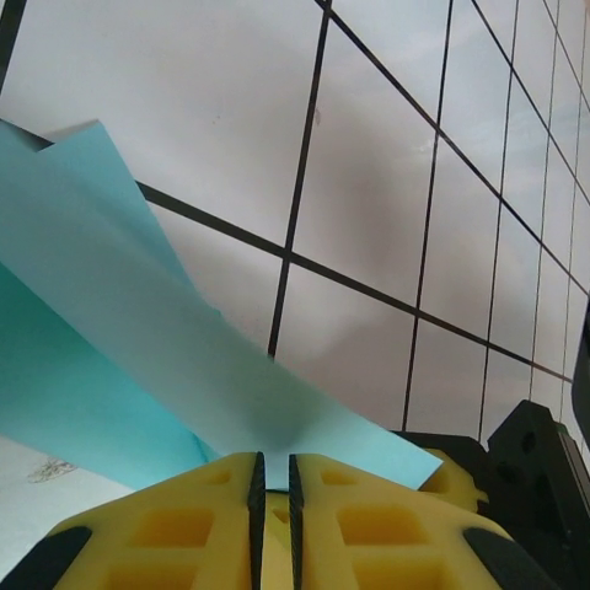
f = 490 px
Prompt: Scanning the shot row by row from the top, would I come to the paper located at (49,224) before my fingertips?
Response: yes

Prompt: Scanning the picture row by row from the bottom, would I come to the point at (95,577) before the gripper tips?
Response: yes

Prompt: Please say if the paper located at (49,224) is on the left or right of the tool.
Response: left

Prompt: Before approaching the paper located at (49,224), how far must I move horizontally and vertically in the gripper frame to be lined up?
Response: 50 mm to the left, 39 mm up

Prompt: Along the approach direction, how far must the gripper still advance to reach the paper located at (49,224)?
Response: ~34 mm

